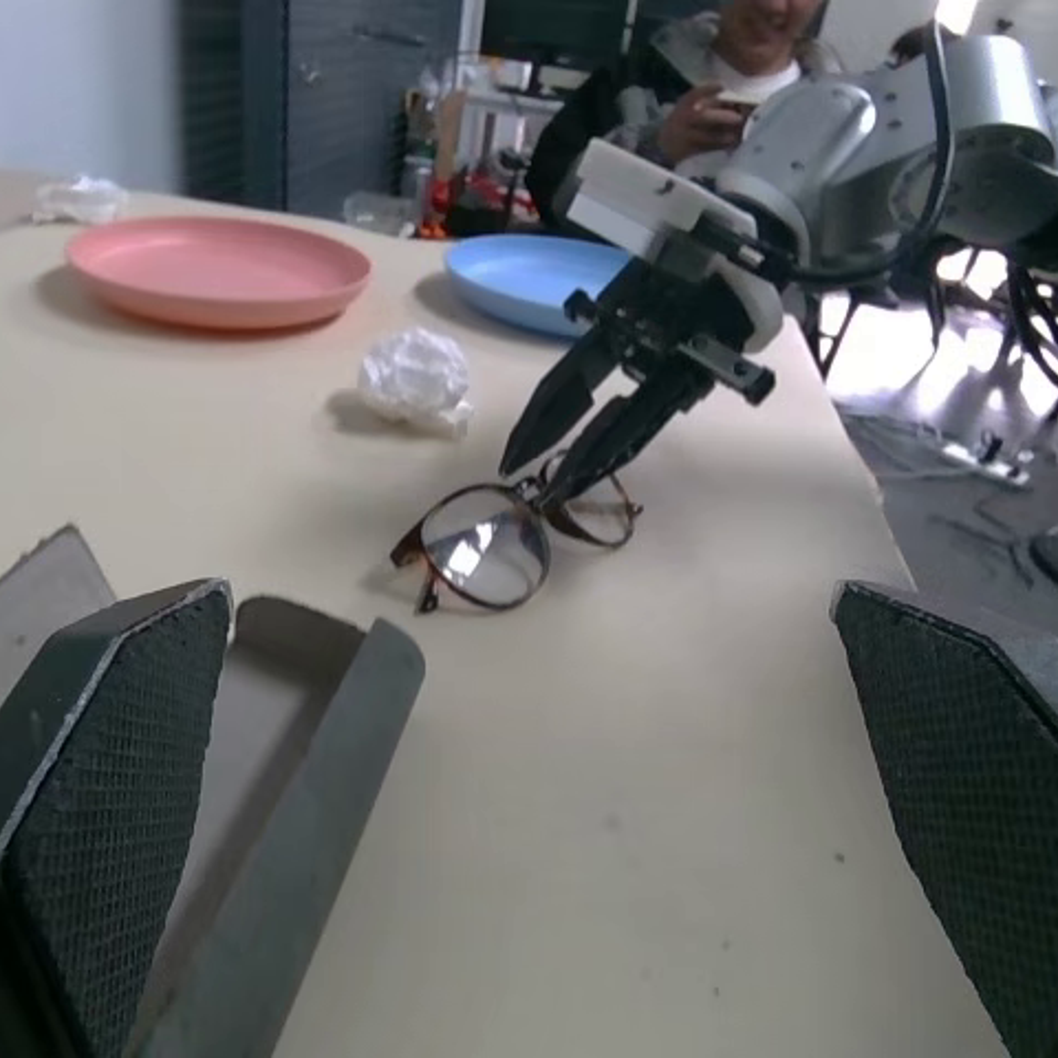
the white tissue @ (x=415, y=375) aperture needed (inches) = 2.2
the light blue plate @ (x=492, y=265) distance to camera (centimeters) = 67.6
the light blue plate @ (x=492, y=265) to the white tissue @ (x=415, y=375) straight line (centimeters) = 30.1
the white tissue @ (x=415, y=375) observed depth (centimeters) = 41.1
